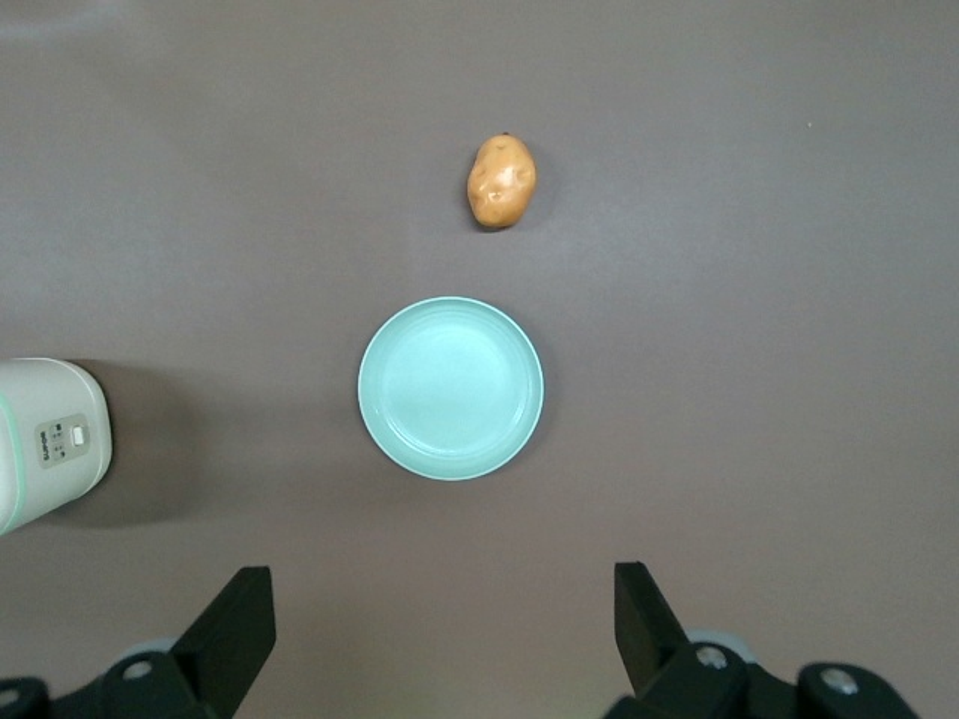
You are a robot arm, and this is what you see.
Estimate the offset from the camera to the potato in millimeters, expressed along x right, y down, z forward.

16, -175, 566

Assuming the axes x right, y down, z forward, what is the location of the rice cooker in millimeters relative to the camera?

-412, 77, 536

